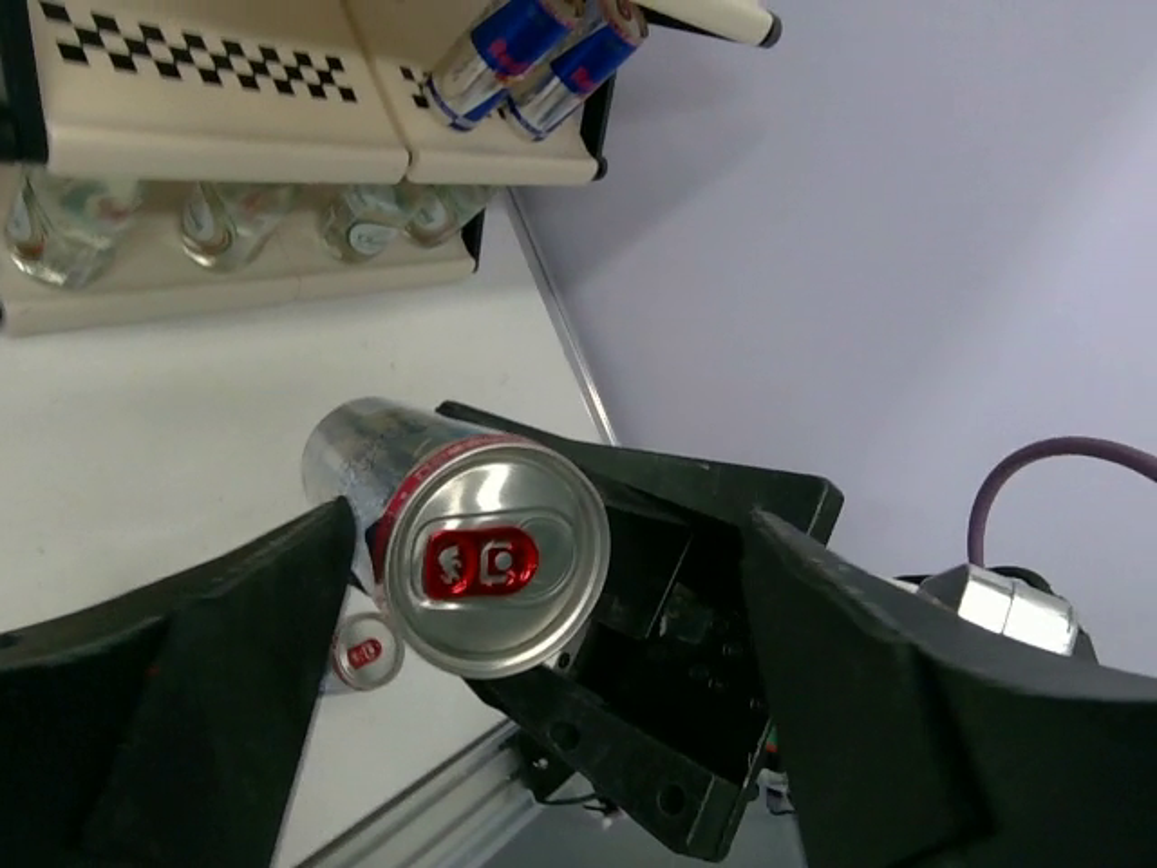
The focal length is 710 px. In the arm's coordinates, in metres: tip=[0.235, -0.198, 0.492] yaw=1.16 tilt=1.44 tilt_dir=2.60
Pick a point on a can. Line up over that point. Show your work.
Can: at (483, 525)
Spot straight below the gripper: (543, 524)
Offset right in the image ≈ -0.011 m
Offset up in the image ≈ -0.002 m
Image right, in the arm's axes = (cos(yaw), sin(yaw)) = (cos(1.16), sin(1.16)) = (0.399, 0.917)
Image up, in the arm's axes = (-sin(yaw), cos(yaw)) = (-0.917, 0.399)
Move = offset right × image right + offset up × image up = -0.011 × (0.399, 0.917) + (-0.002) × (-0.917, 0.399) = (-0.003, -0.011) m
Goal = tip + move = (0.235, -0.198) + (-0.003, -0.011) = (0.232, -0.209) m
Distance to move = √((-0.003)² + (-0.011)²) = 0.011 m
Lined up to begin with (within 0.02 m)? 0.011 < 0.02, so yes
